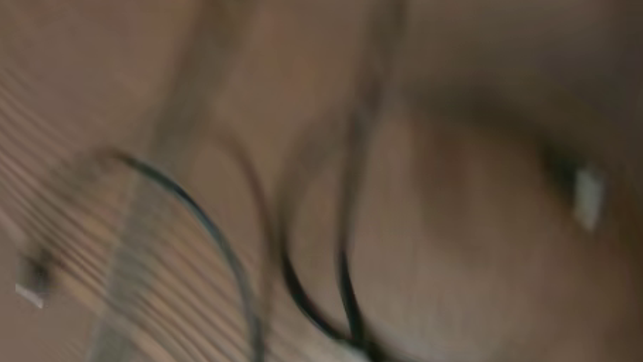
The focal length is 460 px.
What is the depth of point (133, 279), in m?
0.27
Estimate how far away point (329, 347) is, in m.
0.24
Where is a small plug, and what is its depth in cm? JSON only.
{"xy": [36, 283], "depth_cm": 28.5}
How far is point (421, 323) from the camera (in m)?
0.23
